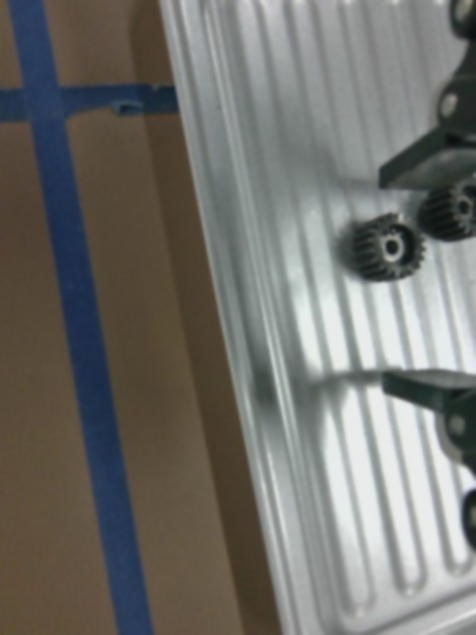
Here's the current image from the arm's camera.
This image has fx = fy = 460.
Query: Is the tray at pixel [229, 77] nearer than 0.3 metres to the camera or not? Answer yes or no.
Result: Yes.
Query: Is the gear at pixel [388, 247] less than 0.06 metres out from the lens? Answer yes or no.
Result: No.
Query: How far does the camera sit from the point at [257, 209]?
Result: It's about 0.148 metres away.
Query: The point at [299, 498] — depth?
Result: Estimated at 0.146 metres.
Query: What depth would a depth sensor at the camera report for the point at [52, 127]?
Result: 0.136 metres.
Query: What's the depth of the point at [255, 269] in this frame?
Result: The camera is 0.147 metres from the point at [255, 269].
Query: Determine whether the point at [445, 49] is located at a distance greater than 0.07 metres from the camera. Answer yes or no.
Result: Yes.
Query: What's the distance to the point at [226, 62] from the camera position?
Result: Roughly 0.148 metres from the viewpoint.
